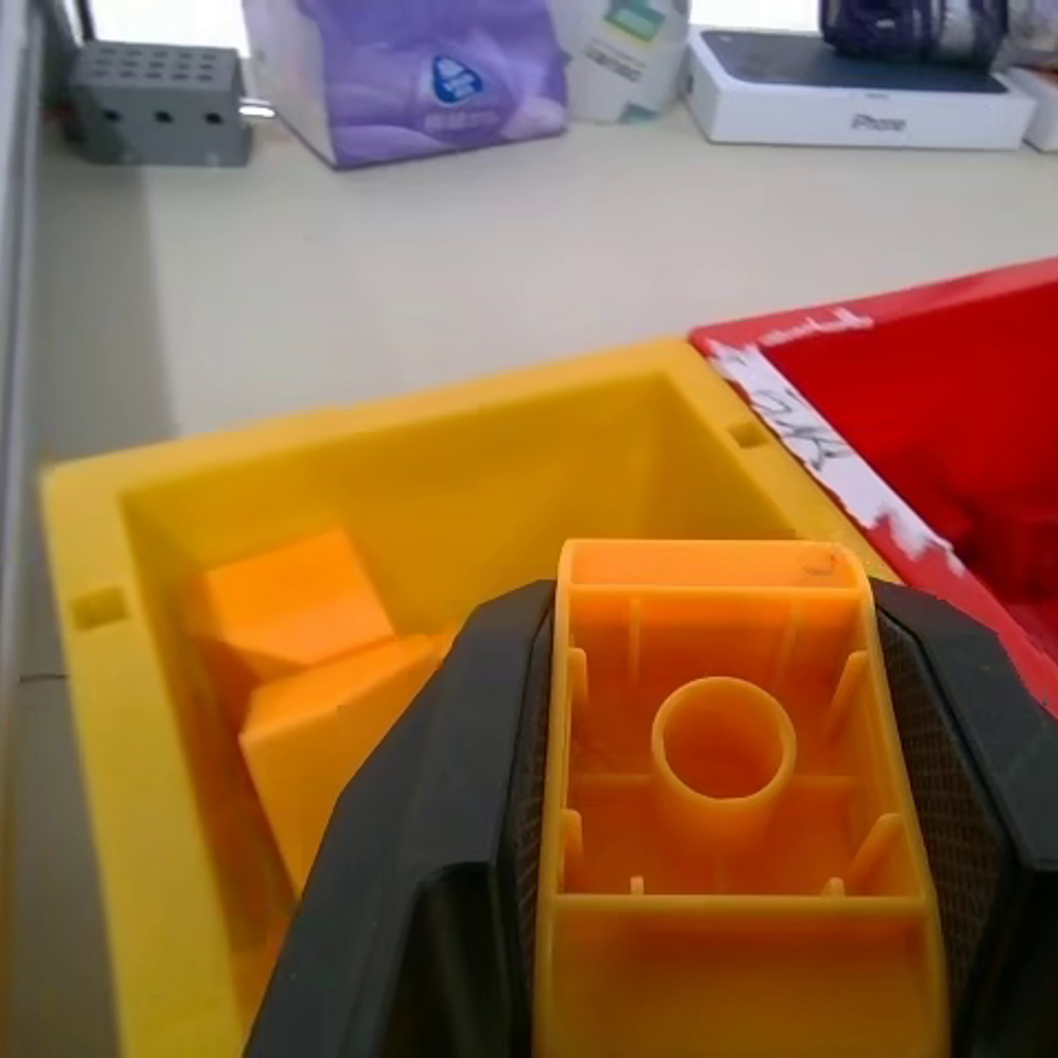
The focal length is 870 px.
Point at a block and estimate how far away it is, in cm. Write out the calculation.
Position in the image: (157, 104)
Endpoints: (70, 101), (238, 107)
Size in the image = sqrt((238 - 70)^2 + (107 - 101)^2) = 168 px
Actual size ≈ 6.5 cm
Depth = focal length * actual size / size in the image = 870 * 6.5 / 168 = 33.7 cm
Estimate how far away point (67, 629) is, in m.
0.12
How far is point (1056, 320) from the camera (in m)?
0.22
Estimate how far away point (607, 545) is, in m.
0.10
